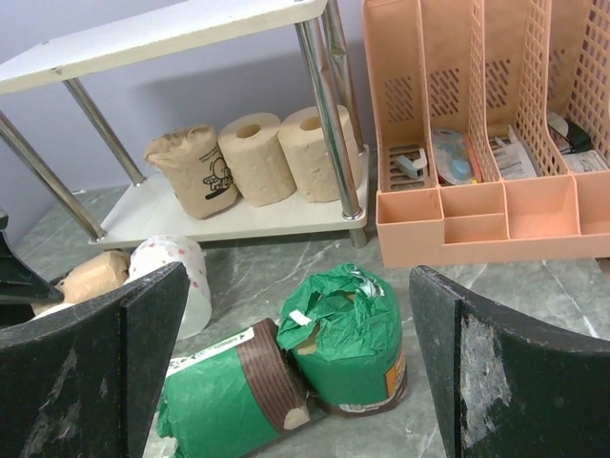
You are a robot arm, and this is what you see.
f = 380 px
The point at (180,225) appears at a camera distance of 63.2 cm.
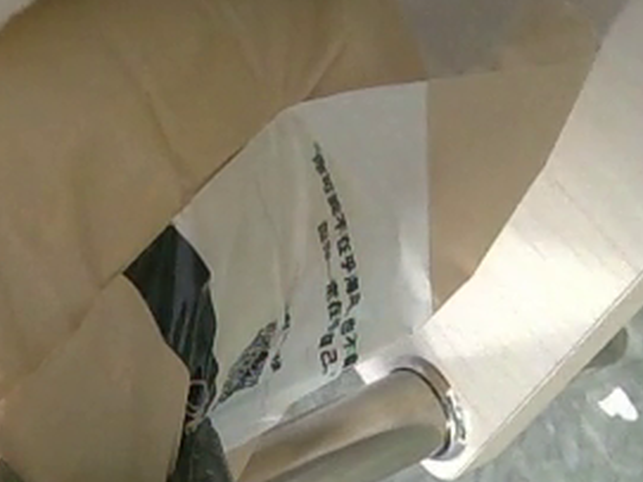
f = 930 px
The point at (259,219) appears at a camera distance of 13.4 cm.
